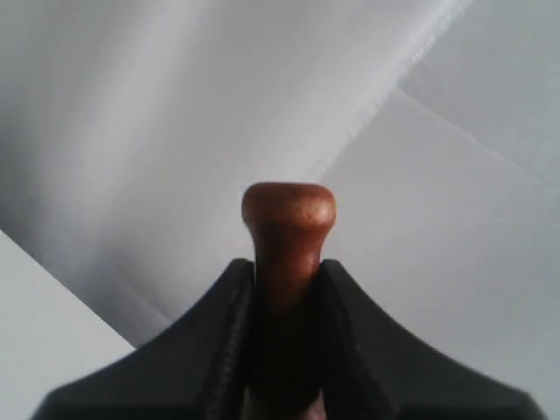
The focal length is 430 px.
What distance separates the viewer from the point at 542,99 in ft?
1.395

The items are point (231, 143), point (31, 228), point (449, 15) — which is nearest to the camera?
point (449, 15)

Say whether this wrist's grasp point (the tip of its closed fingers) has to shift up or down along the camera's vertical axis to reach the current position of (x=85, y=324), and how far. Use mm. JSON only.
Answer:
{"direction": "down", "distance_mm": 107}

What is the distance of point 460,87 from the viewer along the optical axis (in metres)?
0.441

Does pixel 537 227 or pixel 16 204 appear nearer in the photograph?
pixel 537 227

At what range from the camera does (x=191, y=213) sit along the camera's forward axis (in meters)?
0.548

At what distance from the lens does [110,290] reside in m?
0.604

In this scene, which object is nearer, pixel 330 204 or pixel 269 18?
pixel 330 204

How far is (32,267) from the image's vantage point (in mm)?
479

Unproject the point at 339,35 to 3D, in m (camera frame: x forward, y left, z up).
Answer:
(0.449, -0.062, 0.163)

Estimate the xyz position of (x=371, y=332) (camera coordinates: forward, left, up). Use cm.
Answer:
(7.8, -1.7, -2.5)

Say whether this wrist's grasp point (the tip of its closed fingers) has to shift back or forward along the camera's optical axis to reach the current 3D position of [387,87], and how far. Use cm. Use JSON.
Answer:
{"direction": "forward", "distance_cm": 33.7}

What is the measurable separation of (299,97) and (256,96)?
0.050 meters

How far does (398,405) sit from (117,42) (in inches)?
21.20

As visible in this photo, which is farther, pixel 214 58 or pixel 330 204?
pixel 214 58

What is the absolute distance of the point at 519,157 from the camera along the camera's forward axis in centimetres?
44.2

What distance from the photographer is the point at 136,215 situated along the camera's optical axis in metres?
0.566

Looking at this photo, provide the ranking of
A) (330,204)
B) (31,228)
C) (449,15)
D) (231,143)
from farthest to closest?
(31,228)
(231,143)
(449,15)
(330,204)

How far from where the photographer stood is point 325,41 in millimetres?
454

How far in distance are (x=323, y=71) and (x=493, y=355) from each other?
366mm

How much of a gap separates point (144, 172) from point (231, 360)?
0.510m

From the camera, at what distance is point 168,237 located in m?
0.564

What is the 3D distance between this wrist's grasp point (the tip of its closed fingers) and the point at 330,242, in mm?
404

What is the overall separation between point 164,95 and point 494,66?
359 mm

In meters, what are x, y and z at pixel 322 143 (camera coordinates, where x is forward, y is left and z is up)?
(0.486, -0.048, 0.055)

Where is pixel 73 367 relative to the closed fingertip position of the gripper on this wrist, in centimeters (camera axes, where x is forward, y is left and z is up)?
(29.9, 20.0, -13.5)

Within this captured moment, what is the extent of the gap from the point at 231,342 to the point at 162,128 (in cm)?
48.3
